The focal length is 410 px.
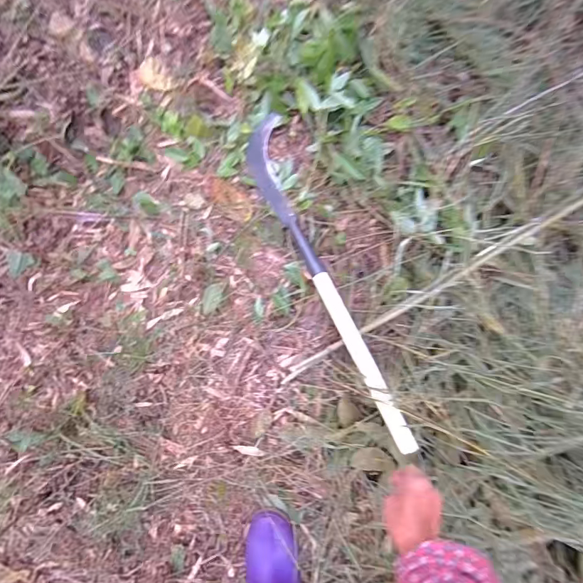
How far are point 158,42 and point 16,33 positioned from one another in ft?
0.99

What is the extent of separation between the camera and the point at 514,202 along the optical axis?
798 mm

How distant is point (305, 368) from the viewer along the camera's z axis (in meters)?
0.77

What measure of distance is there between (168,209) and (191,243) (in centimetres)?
8.9

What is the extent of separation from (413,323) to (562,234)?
1.124 feet

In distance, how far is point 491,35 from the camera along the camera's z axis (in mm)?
814

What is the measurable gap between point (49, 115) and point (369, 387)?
0.84 m

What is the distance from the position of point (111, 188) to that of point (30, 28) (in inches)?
15.48

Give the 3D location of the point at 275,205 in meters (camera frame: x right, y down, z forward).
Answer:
(-0.032, -0.173, 0.827)

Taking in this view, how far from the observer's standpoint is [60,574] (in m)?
0.79

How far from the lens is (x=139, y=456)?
795mm

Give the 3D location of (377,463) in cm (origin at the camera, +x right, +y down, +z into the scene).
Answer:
(15.2, 30.5, 73.2)

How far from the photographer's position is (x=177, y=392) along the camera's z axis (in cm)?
81.5

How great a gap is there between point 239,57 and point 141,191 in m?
0.34

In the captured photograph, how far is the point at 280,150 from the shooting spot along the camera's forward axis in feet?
2.77

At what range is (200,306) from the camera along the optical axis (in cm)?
80.5

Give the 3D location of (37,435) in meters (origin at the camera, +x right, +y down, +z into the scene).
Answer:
(-0.463, 0.262, 0.752)

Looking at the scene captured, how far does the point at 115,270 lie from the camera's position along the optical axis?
2.675 ft

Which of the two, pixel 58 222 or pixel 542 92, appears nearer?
pixel 542 92

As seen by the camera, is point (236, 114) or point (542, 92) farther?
point (236, 114)
